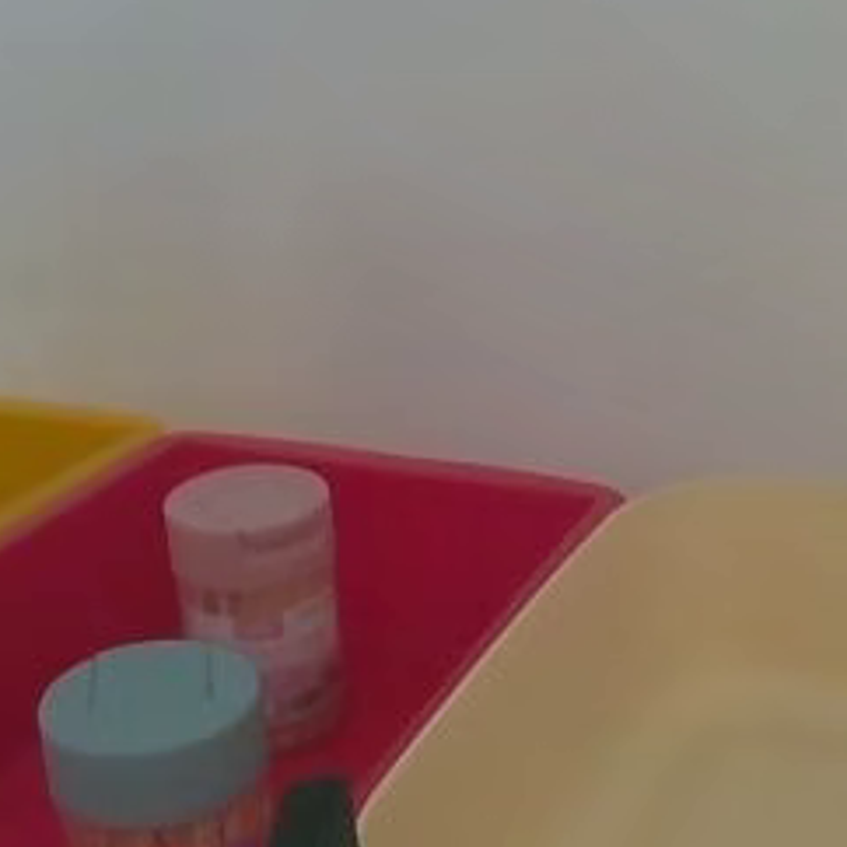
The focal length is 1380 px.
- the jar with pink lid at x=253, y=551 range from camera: 15.6in
